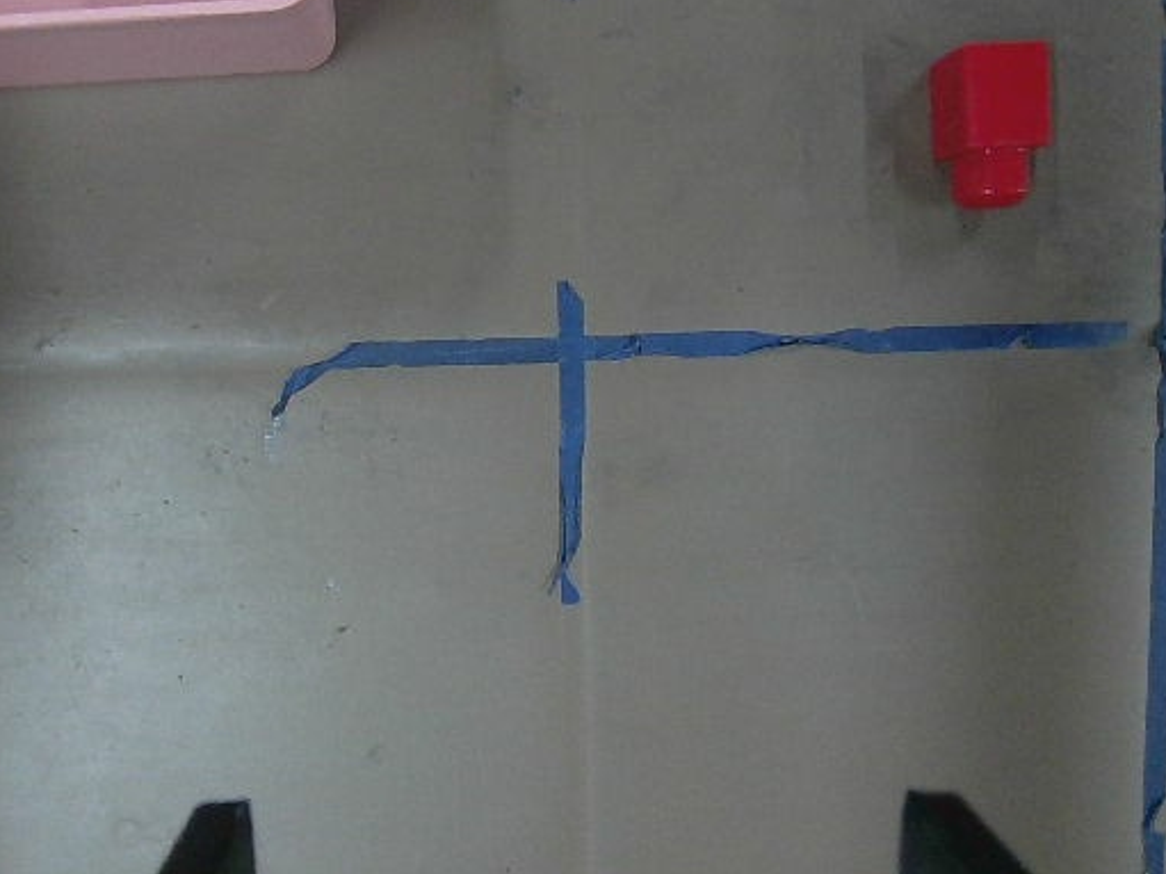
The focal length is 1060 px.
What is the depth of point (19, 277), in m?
0.41
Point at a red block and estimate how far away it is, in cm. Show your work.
Pixel: (986, 85)
Opposite edges: (990, 44), (990, 206)
Size in the image = 206 − 44 = 162 px
Physical size ≈ 5.7 cm
Distance from the camera = focal length × physical size / size in the image = 1060 × 5.7 / 162 = 37.3 cm
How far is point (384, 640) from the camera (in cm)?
42.6
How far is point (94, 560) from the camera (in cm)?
42.2
